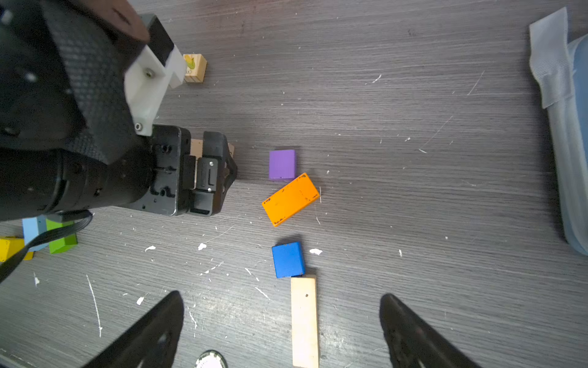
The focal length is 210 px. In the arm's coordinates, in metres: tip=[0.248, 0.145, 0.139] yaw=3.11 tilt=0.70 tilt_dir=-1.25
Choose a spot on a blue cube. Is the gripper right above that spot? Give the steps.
Blue cube: pixel (288, 261)
Going straight down, the gripper lands at: (314, 259)
Offset right in the picture ≈ -0.024 m
Offset up in the picture ≈ 0.000 m
Picture right, in the arm's axes = (cos(yaw), sin(yaw)) = (cos(3.11), sin(3.11)) = (-1.000, 0.032)
Picture up, in the arm's axes = (-sin(yaw), cos(yaw)) = (-0.032, -1.000)
Move = offset right · picture right + offset up · picture up = -0.024 · (-1.000, 0.032) + 0.000 · (-0.032, -1.000) = (0.024, -0.001) m
Goal = tip + move = (0.248, 0.145) + (0.024, -0.001) = (0.272, 0.144) m
Length of the move = √(0.024² + (-0.001)²) = 0.024 m
Lined up (within 0.02 m)? 0.024 ≥ 0.02, so no
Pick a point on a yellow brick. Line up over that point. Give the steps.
Yellow brick: pixel (197, 63)
Going straight down, the gripper lands at: (314, 259)
Offset right in the picture ≈ -0.145 m
Offset up in the picture ≈ 0.234 m
Picture right, in the arm's axes = (cos(yaw), sin(yaw)) = (cos(3.11), sin(3.11)) = (-1.000, 0.032)
Picture up, in the arm's axes = (-sin(yaw), cos(yaw)) = (-0.032, -1.000)
Move = offset right · picture right + offset up · picture up = -0.145 · (-1.000, 0.032) + 0.234 · (-0.032, -1.000) = (0.138, -0.239) m
Goal = tip + move = (0.248, 0.145) + (0.138, -0.239) = (0.386, -0.094) m
Length of the move = √(0.138² + (-0.239)²) = 0.276 m
Lined up to begin with (within 0.02 m)? 0.276 ≥ 0.02, so no
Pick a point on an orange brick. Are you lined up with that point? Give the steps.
Orange brick: pixel (299, 193)
Going straight down, the gripper lands at: (314, 259)
Offset right in the picture ≈ -0.013 m
Offset up in the picture ≈ 0.065 m
Picture right, in the arm's axes = (cos(yaw), sin(yaw)) = (cos(3.11), sin(3.11)) = (-1.000, 0.032)
Picture up, in the arm's axes = (-sin(yaw), cos(yaw)) = (-0.032, -1.000)
Move = offset right · picture right + offset up · picture up = -0.013 · (-1.000, 0.032) + 0.065 · (-0.032, -1.000) = (0.011, -0.065) m
Goal = tip + move = (0.248, 0.145) + (0.011, -0.065) = (0.259, 0.080) m
Length of the move = √(0.011² + (-0.065)²) = 0.066 m
Lined up (within 0.02 m)? 0.066 ≥ 0.02, so no
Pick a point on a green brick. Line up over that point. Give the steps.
Green brick: pixel (56, 248)
Going straight down, the gripper lands at: (314, 259)
Offset right in the picture ≈ -0.356 m
Offset up in the picture ≈ 0.007 m
Picture right, in the arm's axes = (cos(yaw), sin(yaw)) = (cos(3.11), sin(3.11)) = (-1.000, 0.032)
Picture up, in the arm's axes = (-sin(yaw), cos(yaw)) = (-0.032, -1.000)
Move = offset right · picture right + offset up · picture up = -0.356 · (-1.000, 0.032) + 0.007 · (-0.032, -1.000) = (0.356, -0.018) m
Goal = tip + move = (0.248, 0.145) + (0.356, -0.018) = (0.604, 0.127) m
Length of the move = √(0.356² + (-0.018)²) = 0.356 m
Lined up to begin with (within 0.02 m)? 0.356 ≥ 0.02, so no
